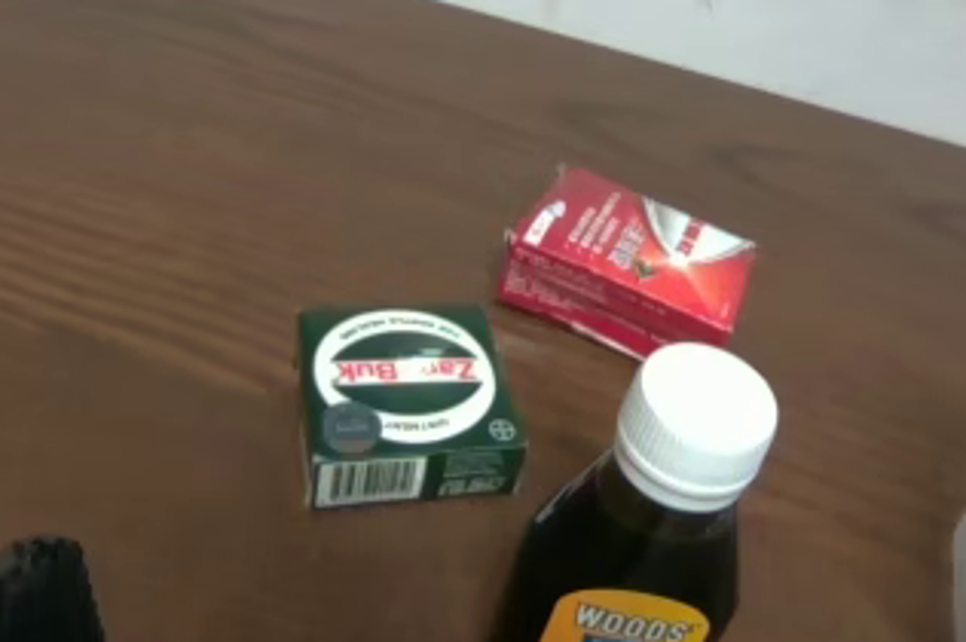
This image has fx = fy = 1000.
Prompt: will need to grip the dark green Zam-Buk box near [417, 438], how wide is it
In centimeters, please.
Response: Around 6.0 centimeters, I'd say.

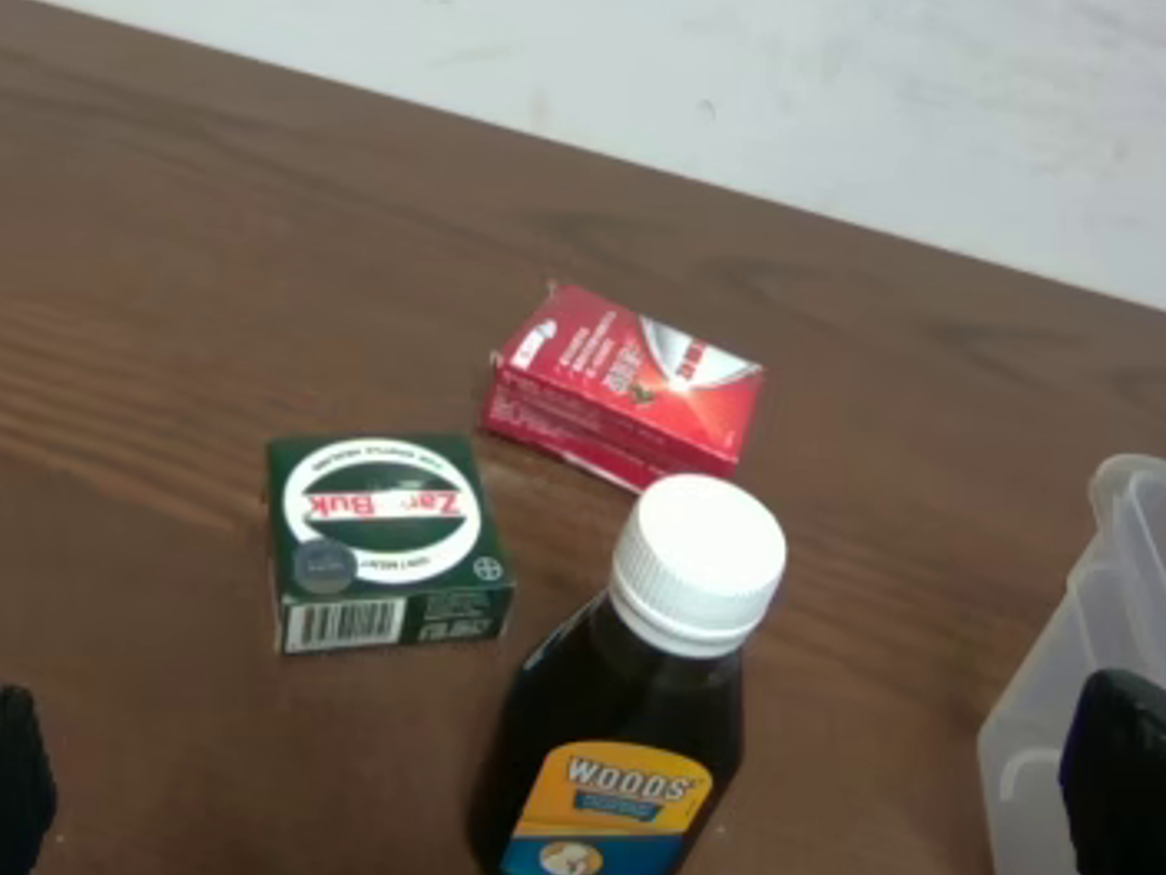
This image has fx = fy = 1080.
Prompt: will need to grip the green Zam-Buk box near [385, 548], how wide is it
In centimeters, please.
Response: Around 6.1 centimeters, I'd say.

